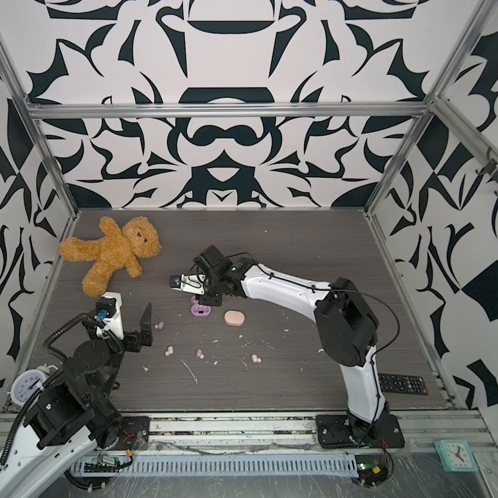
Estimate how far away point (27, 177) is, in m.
0.976
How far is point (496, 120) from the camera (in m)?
0.745
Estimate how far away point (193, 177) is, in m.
1.178
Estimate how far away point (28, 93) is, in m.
0.925
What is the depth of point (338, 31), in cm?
80.7
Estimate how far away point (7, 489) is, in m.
0.483
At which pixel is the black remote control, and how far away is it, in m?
(396, 383), 0.821 m
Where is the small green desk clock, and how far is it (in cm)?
(455, 456), 71.0 cm
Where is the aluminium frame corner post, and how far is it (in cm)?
(392, 173), 112.8 cm
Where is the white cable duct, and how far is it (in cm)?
(143, 463), 71.7 cm
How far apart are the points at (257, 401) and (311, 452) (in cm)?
16.0
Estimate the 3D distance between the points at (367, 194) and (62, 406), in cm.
122.3
